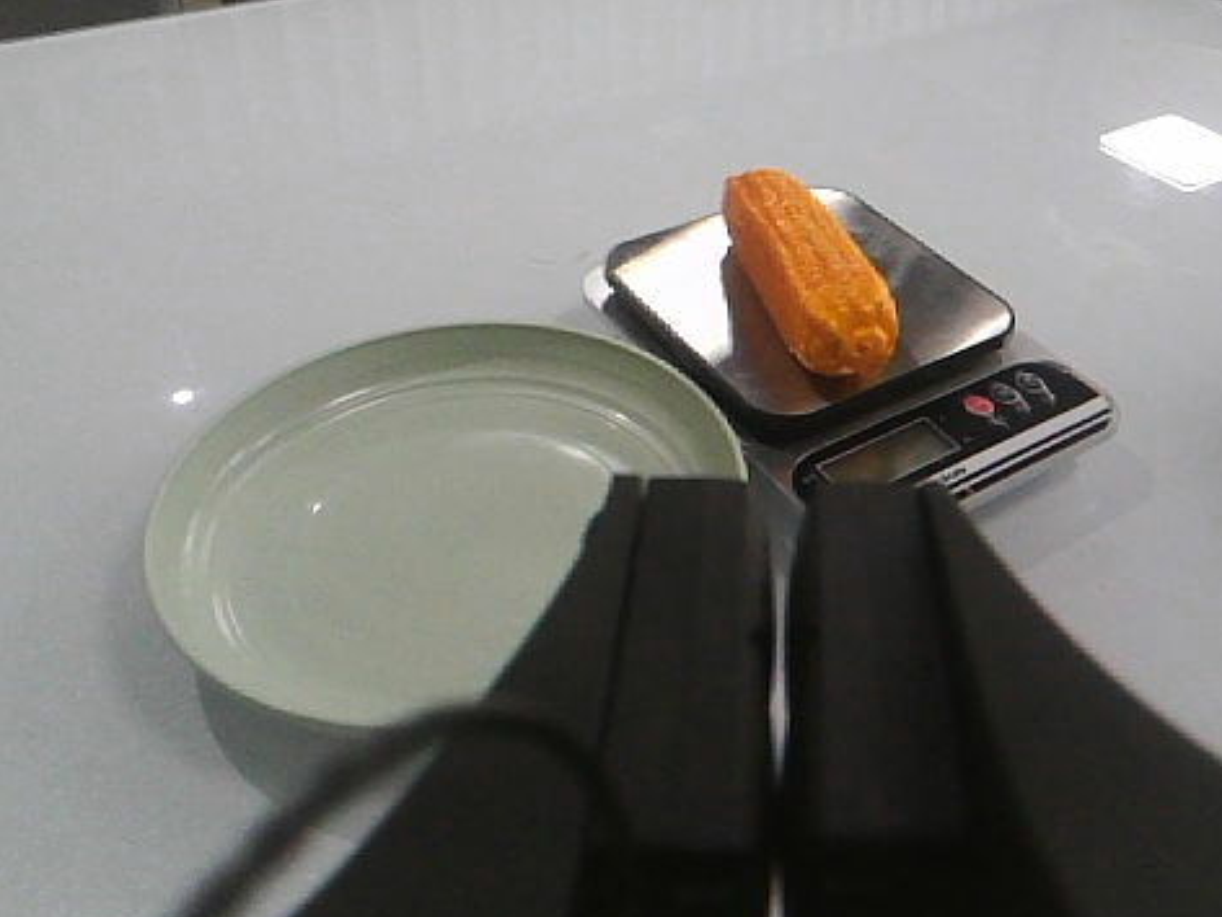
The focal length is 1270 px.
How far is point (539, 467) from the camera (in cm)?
48.3
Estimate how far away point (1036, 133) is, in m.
0.772
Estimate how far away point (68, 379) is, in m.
0.525
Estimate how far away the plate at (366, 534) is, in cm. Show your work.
Physical span: about 19.1 cm
Edge pixels: (208, 672), (610, 341)
Span in the image = sqrt((610 - 208)^2 + (672 - 341)^2) = 521 px
Distance = focal length * physical span / span in the image = 1270 * 19.1 / 521 = 46.6 cm
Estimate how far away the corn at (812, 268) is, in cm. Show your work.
Physical span: about 4.4 cm
Edge pixels: (761, 300), (856, 241)
Span in the image = sqrt((856 - 761)^2 + (300 - 241)^2) = 112 px
Distance = focal length * physical span / span in the image = 1270 * 4.4 / 112 = 49.9 cm
